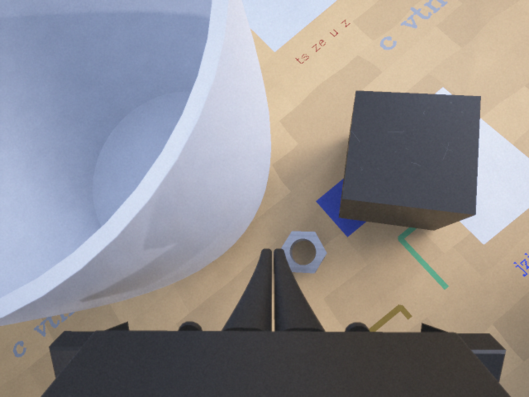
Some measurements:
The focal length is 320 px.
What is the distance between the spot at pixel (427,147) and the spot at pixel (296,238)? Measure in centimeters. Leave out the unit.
6.8

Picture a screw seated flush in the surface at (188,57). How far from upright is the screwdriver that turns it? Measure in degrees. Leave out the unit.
78

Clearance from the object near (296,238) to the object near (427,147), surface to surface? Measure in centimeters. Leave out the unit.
1.4

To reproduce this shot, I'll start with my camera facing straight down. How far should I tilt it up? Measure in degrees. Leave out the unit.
17

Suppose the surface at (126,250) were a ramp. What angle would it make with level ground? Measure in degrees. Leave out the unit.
90

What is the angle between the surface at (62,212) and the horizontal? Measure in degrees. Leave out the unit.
78

